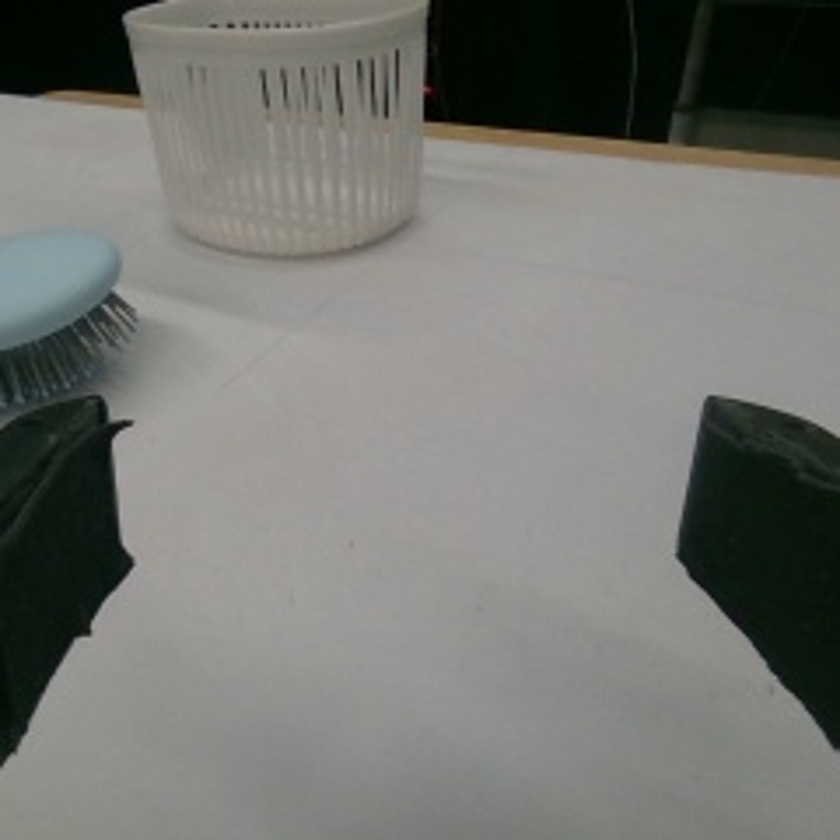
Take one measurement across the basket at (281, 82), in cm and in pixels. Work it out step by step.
Actual span ≈ 11.6 cm
Edge pixels: (152, 127), (418, 127)
Span in pixels = 418 - 152 = 266 px
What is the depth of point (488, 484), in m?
0.21
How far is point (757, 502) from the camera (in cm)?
8.5
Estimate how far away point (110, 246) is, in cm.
24.9
